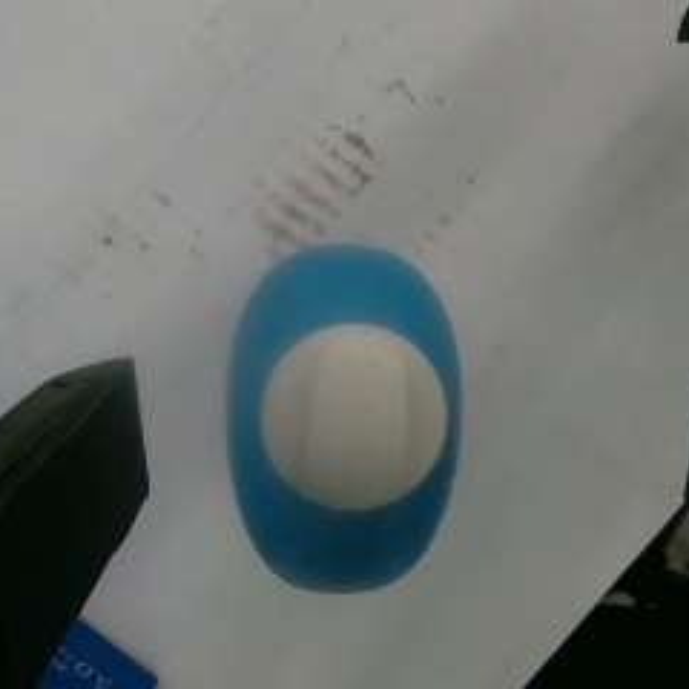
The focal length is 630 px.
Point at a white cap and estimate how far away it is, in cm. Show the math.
Position in the image: (357, 417)
Opposite edges: (262, 417), (446, 417)
Apparent span = 446 − 262 = 184 px
Actual span ≈ 3.2 cm
Depth = focal length × actual span ÷ apparent span = 630 × 3.2 ÷ 184 = 11.0 cm
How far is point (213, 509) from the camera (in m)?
0.295
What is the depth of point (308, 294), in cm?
12.4
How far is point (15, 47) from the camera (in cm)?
28.3
